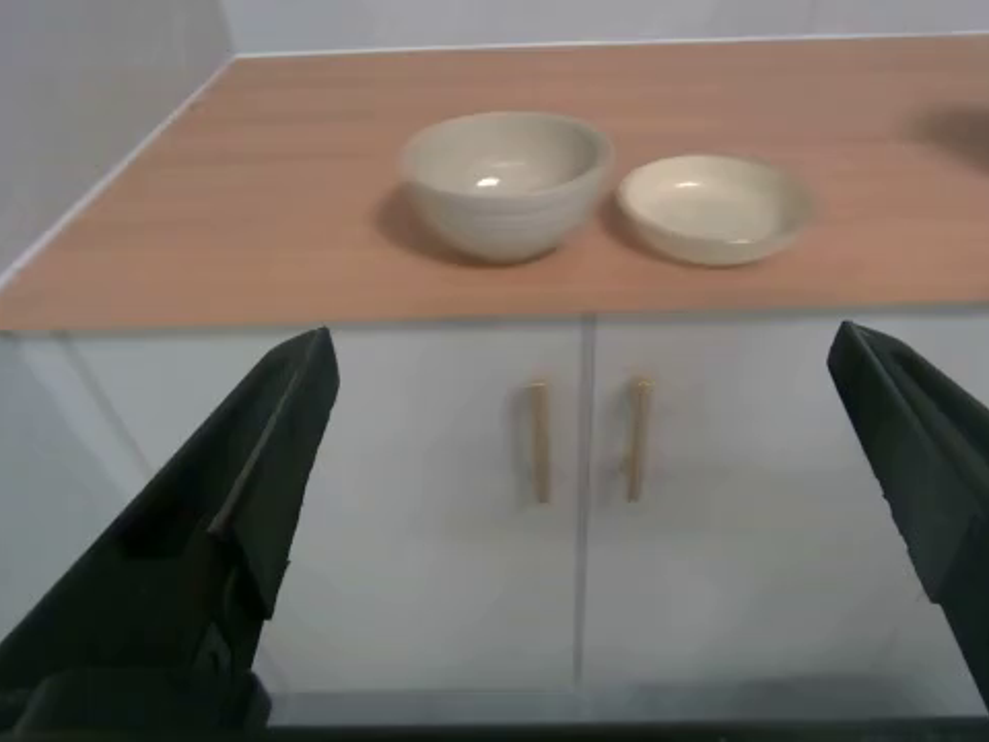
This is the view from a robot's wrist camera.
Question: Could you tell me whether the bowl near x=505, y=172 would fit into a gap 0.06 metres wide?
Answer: No

